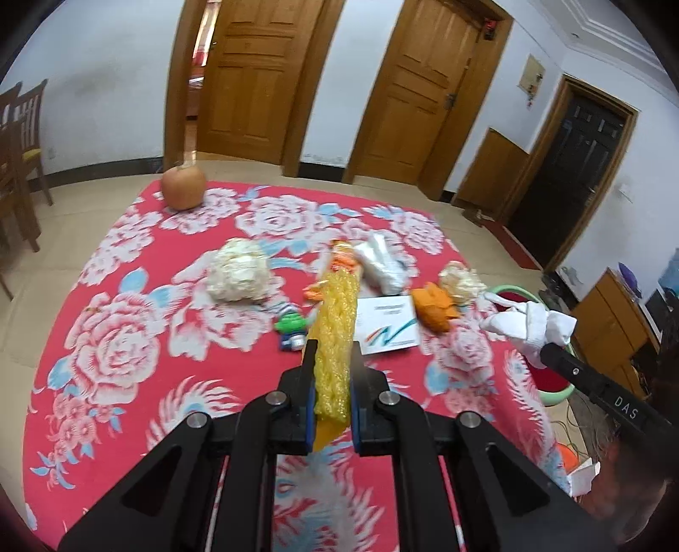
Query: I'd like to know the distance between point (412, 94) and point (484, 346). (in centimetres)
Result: The distance is about 215.6 cm.
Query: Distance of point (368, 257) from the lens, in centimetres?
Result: Roughly 27.8 cm from the viewpoint.
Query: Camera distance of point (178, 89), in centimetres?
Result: It's 105.7 cm away.
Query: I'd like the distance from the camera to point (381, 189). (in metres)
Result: Somewhere near 2.031 m.
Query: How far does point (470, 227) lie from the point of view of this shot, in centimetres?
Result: Roughly 205.9 cm from the viewpoint.
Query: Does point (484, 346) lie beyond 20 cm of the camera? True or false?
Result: true
